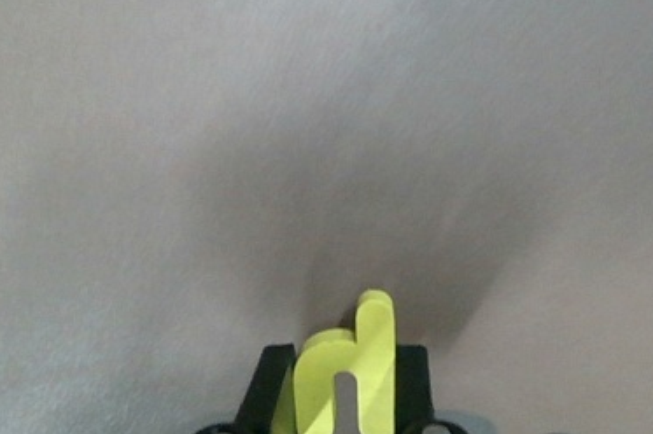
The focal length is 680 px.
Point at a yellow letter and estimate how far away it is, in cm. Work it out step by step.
Position in the image: (363, 352)
Edge pixels: (294, 368), (394, 368)
Size in pixels = 394 - 294 = 100 px
Actual size ≈ 2.2 cm
Depth = focal length · actual size / size in pixels = 680 · 2.2 / 100 = 15.0 cm
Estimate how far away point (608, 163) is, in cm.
18.0
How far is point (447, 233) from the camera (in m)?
0.176
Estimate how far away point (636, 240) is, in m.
0.182
